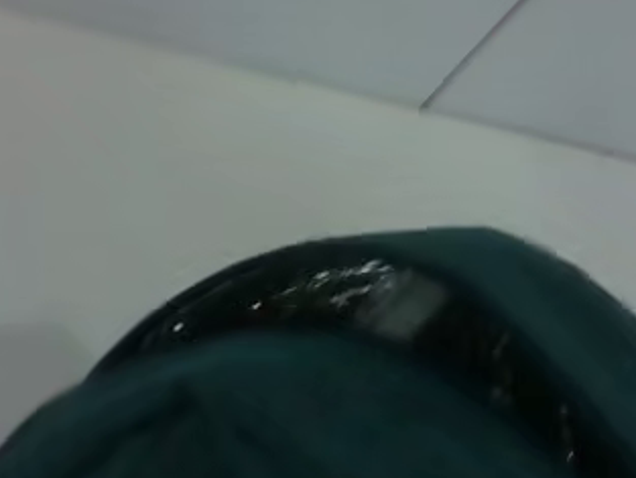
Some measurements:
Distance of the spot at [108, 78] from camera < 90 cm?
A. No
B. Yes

B

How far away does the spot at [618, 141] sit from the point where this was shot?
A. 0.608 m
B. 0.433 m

A

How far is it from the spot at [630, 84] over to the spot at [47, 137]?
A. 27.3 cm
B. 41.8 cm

A

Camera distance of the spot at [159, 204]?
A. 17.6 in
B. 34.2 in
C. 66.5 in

A

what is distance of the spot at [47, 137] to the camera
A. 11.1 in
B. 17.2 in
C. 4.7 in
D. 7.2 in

B

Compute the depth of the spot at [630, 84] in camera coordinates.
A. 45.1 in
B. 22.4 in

B

